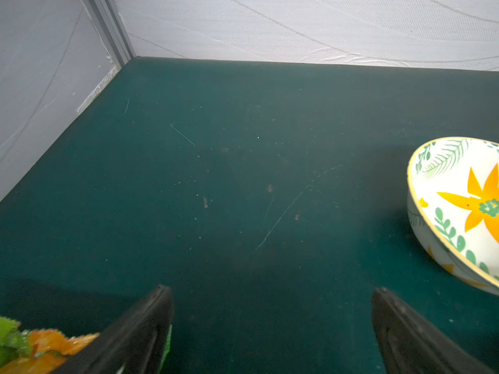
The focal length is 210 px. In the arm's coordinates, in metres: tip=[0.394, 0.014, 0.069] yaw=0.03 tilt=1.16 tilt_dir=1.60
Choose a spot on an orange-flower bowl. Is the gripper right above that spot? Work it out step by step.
Orange-flower bowl: pixel (494, 220)
Going straight down, the gripper lands at: (270, 321)
Offset right in the picture: about 0.185 m
Offset up in the picture: about 0.065 m
Picture right, in the arm's axes = (cos(yaw), sin(yaw)) = (cos(0.03), sin(0.03)) = (1.000, 0.030)
Picture up, in the arm's axes = (-sin(yaw), cos(yaw)) = (-0.030, 1.000)
Move = offset right * picture right + offset up * picture up = 0.185 * (1.000, 0.030) + 0.065 * (-0.030, 1.000) = (0.183, 0.071) m
Goal = tip + move = (0.394, 0.014) + (0.183, 0.071) = (0.577, 0.085) m
Length of the move = sqrt(0.183^2 + 0.071^2) = 0.196 m
Lined up (within 0.02 m)? 0.196 >= 0.02, so no
